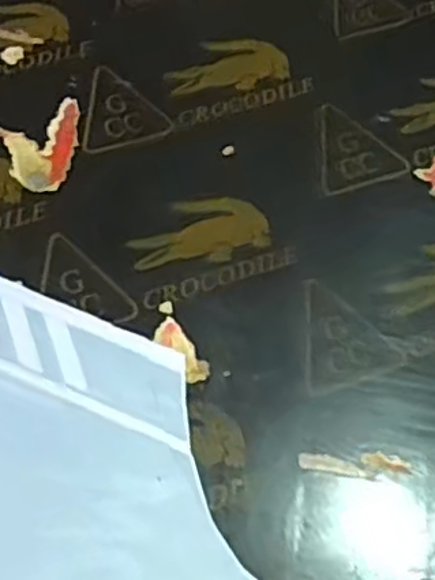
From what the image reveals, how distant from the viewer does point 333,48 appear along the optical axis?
71.3 cm

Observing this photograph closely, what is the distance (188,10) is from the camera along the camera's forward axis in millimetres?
704

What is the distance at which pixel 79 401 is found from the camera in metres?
0.547

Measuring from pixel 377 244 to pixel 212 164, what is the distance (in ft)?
0.477

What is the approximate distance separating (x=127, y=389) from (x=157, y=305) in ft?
0.220

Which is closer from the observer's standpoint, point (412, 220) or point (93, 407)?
point (93, 407)

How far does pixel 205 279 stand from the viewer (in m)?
0.596

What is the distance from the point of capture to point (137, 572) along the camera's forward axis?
1.683 feet

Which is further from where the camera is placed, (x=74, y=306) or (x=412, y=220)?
(x=412, y=220)

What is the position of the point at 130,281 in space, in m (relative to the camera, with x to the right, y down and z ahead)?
(-0.065, -0.006, 0.585)

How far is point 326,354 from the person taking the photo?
585 millimetres

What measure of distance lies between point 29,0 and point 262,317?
358mm

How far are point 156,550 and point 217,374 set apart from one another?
4.90 inches

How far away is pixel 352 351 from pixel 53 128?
0.964 feet

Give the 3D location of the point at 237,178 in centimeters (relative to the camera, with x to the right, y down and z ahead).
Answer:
(1.6, -9.1, 64.0)

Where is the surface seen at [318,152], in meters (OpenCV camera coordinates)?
(0.083, -0.114, 0.655)

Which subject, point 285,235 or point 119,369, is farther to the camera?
point 285,235

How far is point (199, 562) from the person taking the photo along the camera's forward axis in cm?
51.7

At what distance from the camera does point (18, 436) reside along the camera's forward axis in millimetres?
535

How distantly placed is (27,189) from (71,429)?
194mm

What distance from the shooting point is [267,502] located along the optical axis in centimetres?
53.7
